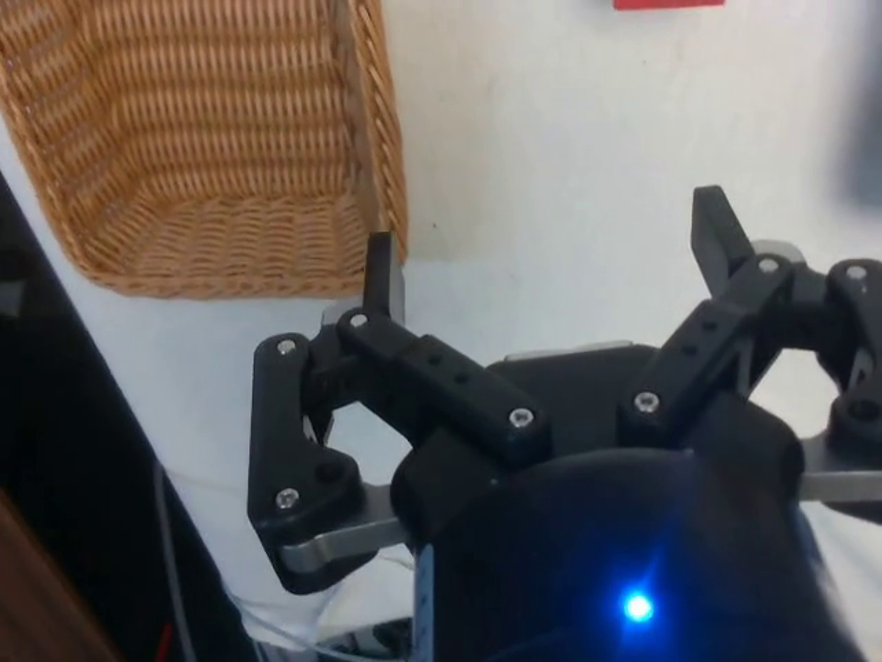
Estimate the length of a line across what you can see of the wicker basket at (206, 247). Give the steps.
Physical size ≈ 19.8 cm
Edge pixels: (17, 149), (401, 149)
Apparent size = 401 - 17 = 384 px
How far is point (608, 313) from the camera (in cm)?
55.5
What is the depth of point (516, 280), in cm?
54.4
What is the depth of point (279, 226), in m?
0.500
